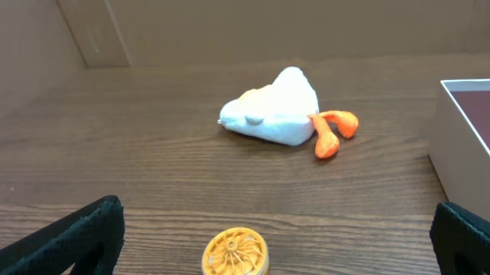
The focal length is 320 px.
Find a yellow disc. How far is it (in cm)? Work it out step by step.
Pixel: (236, 250)
Edges: (204, 251), (266, 251)
Span in the image = 266 − 204 = 62 px
Actual span ≈ 4.9 cm
Depth = focal length × actual span / span in the image = 320 × 4.9 / 62 = 25.3 cm
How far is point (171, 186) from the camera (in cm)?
34.7
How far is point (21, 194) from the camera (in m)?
0.359
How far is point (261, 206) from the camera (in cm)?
31.1
